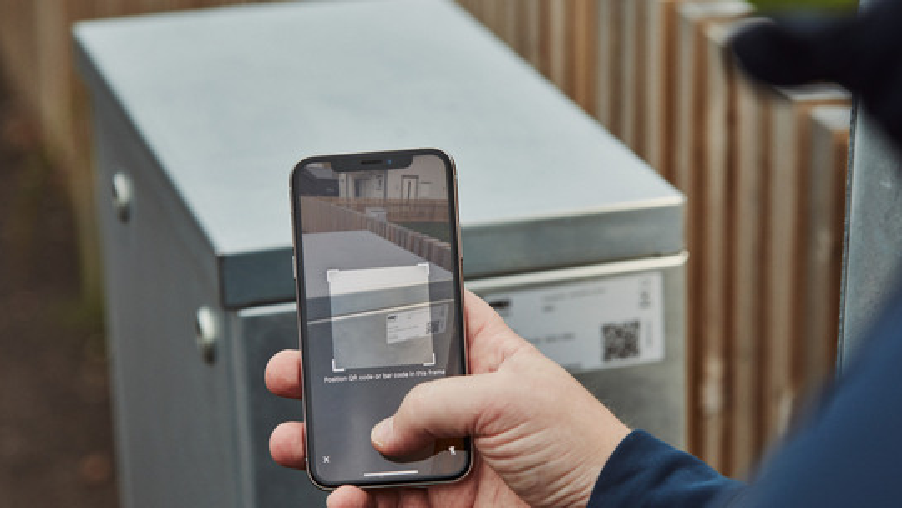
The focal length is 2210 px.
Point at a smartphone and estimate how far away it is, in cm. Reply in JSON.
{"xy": [374, 306], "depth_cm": 93.0}
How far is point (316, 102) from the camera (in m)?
1.148
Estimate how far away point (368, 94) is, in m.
1.160
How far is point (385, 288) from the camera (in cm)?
92.9
